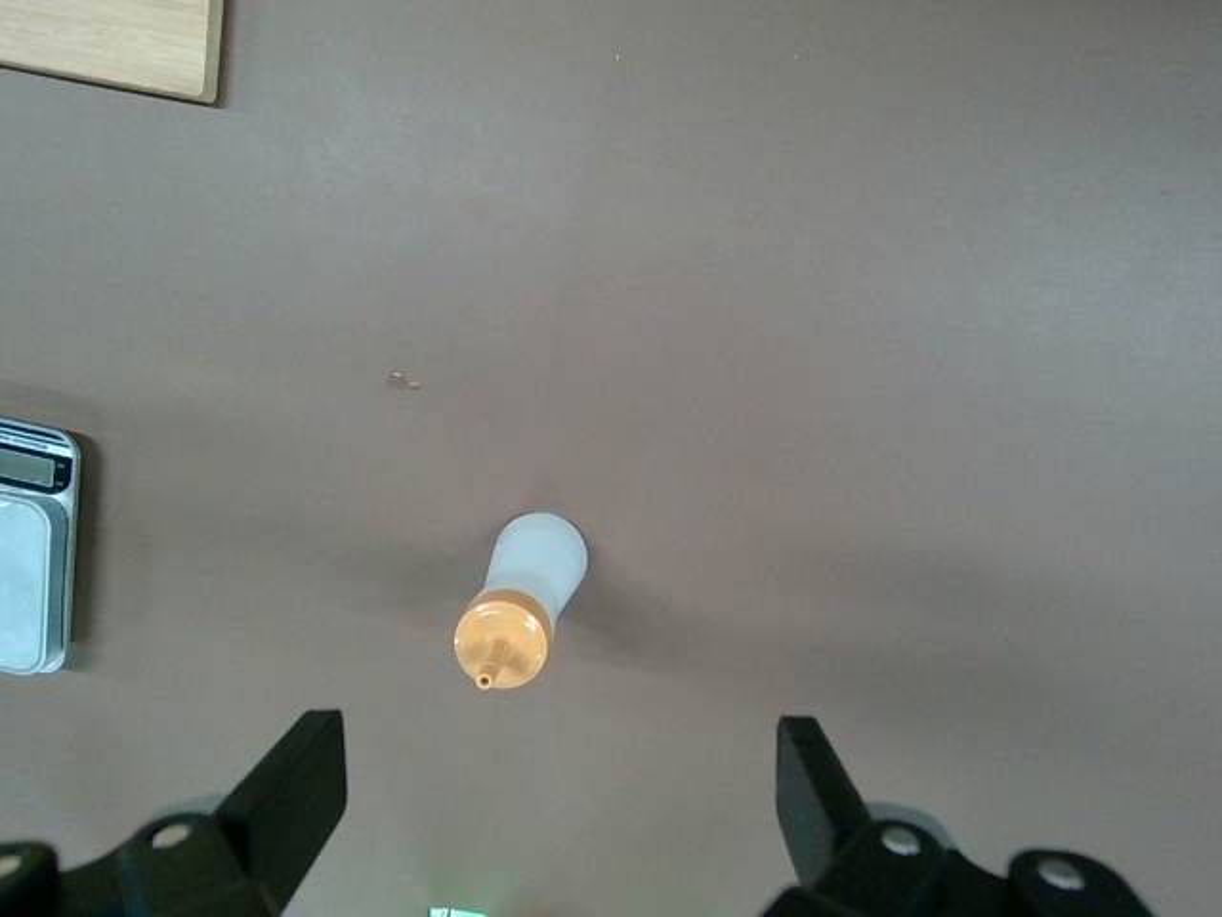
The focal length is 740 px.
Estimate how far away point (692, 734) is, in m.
0.59
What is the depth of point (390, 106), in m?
0.52
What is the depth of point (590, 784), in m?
0.60
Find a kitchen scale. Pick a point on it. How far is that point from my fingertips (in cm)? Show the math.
Where the fingertips would meet: at (567, 731), depth ~ 16.4 cm
Kitchen scale: at (41, 459), depth ~ 56.2 cm
Ahead = object depth - fingertip depth = 56.2 - 16.4 = 39.8 cm
Right of the fingertips ~ -43.1 cm
Down from the fingertips ~ -6.2 cm
Distance = sqrt(ahead**2 + right**2 + down**2) = sqrt(39.8**2 + (-43.1)**2 + (-6.2)**2) = 59.0 cm
